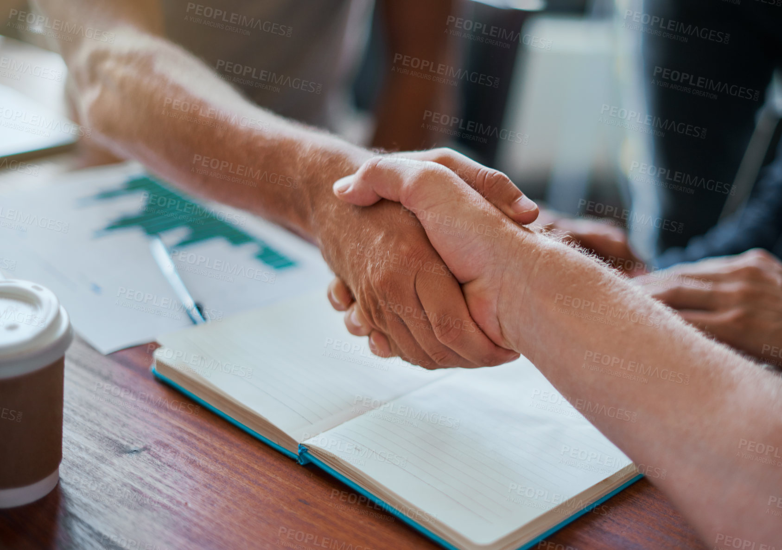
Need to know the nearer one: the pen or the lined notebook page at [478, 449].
The lined notebook page
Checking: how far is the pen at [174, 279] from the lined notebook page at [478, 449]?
~28.4 centimetres
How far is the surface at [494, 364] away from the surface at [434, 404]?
~5.9 centimetres
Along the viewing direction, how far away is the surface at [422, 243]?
~61.1 centimetres
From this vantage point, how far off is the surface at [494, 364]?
~59.9 centimetres
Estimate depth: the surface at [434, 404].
~56.3 centimetres
